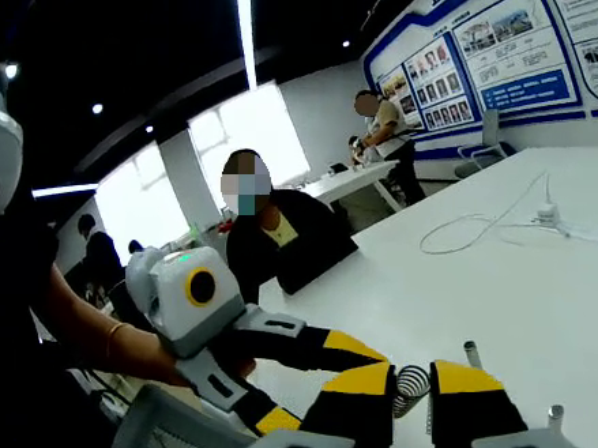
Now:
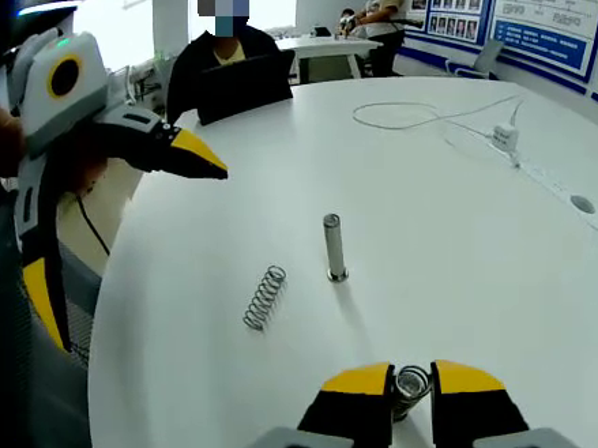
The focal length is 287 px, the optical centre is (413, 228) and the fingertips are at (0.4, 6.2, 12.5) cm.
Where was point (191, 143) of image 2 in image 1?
[343, 341]
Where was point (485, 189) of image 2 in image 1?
[555, 270]
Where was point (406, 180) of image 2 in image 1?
[496, 291]
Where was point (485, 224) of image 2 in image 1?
[567, 298]
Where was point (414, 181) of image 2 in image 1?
[502, 289]
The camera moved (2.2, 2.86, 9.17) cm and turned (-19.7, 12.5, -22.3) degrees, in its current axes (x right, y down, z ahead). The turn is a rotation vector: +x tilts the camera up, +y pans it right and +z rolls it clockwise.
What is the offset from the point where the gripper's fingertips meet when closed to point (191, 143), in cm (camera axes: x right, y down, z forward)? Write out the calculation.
Same point in image 1: (343, 341)
Lens distortion: too large to triangulate
Depth ≈ 14.0 cm
Right of the camera ≈ -14.5 cm
Down from the camera ≈ -5.5 cm
From the fingertips = (right, down, depth) − fingertips = (-14.5, -5.5, 14.0) − (0.4, 6.2, 12.5) = (-14.9, -11.7, 1.5) cm
Between the fingers? no
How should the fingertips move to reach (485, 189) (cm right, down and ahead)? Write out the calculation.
Same point in image 1: (555, 270)
Lens distortion: too large to triangulate
Depth ≈ 34.5 cm
Right of the camera ≈ 8.9 cm
Down from the camera ≈ -4.7 cm
From the fingertips = (right, down, depth) − fingertips = (8.9, -4.7, 34.5) − (0.4, 6.2, 12.5) = (8.5, -10.9, 22.0) cm
Between the fingers? no
